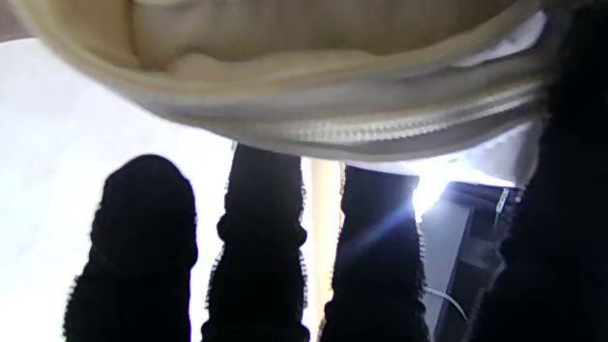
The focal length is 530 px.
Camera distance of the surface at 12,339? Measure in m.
0.525 m

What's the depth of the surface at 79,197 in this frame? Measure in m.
0.565 m

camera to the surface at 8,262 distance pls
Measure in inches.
19.8 in

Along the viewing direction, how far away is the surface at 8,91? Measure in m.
0.472 m

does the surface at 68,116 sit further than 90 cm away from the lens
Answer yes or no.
No

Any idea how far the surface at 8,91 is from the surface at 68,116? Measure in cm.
6.8 cm

